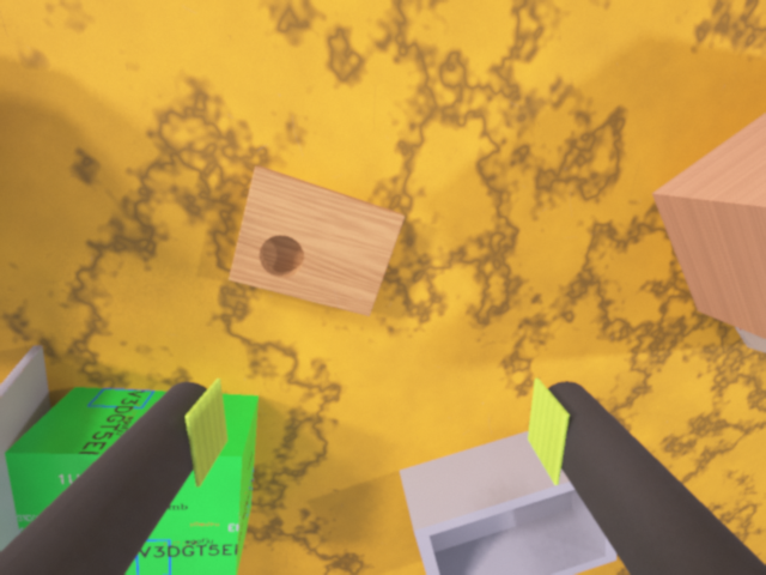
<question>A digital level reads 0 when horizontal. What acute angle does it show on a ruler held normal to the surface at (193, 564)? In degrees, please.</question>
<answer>90</answer>
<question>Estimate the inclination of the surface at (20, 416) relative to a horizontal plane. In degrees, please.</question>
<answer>75</answer>
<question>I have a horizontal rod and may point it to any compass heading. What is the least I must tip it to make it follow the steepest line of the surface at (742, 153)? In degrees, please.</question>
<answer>90</answer>
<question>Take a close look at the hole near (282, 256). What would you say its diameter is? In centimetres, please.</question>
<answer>2.4</answer>
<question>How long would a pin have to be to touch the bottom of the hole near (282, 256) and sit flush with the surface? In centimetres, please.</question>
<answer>1.1</answer>
